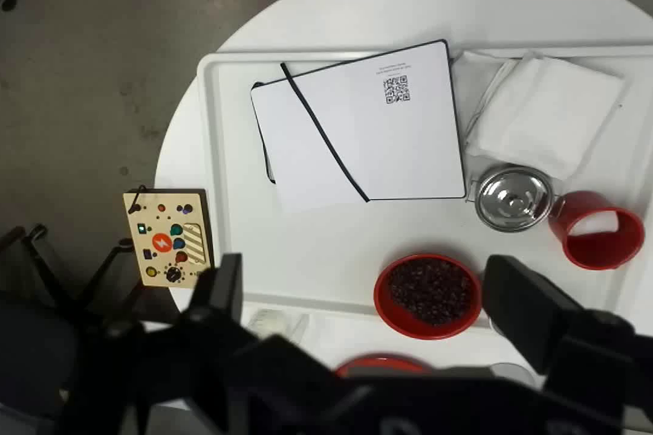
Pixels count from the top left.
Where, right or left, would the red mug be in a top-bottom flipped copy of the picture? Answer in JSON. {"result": "right"}
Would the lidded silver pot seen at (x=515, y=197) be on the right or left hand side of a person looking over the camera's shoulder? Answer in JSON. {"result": "right"}
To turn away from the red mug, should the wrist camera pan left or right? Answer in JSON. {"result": "left"}
